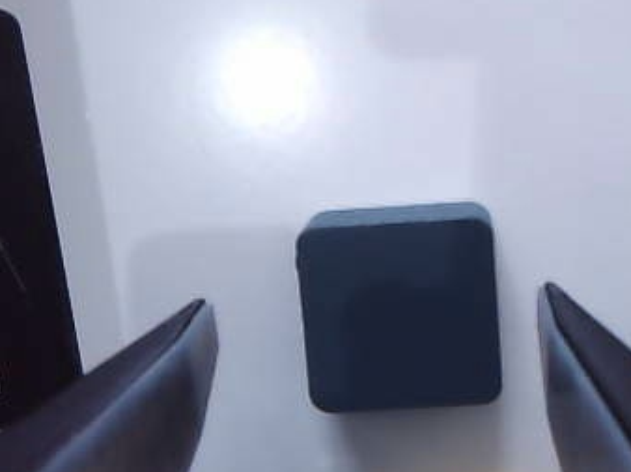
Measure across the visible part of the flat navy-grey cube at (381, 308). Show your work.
True size ≈ 3.2 cm
Edges: (300, 313), (498, 302)
Size in the image = √((498 - 300)² + (313 - 302)²) = 198 px
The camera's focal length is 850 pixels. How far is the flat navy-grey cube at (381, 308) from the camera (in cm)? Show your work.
Distance from the camera = focal length · true size / size in the image = 850 · 3.2 / 198 = 13.7 cm
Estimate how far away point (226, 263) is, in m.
0.153
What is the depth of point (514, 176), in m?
0.146
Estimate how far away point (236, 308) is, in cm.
15.4
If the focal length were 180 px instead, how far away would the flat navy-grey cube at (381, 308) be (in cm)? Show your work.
Distance from the camera = focal length · true size / size in the image = 180 · 3.2 / 198 = 2.9 cm
